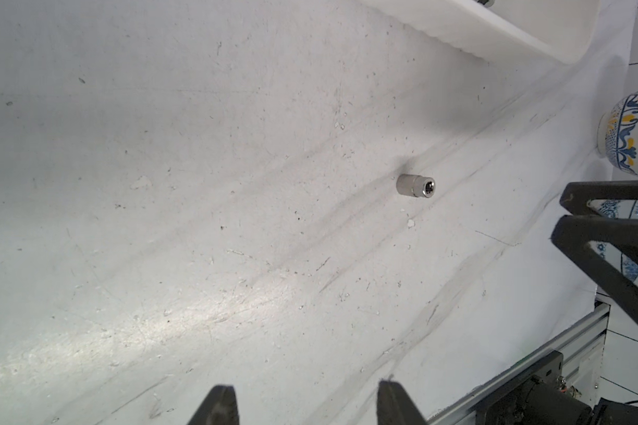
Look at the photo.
Operator: Should you shift left or right to be lined up with the socket @ (414, 185)? Return JSON.
Robot: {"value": "right"}
Operator: Advance the TCP 10 centimetres along its approach direction: would it remain short of the socket @ (414, 185)? Return JSON.
Robot: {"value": true}
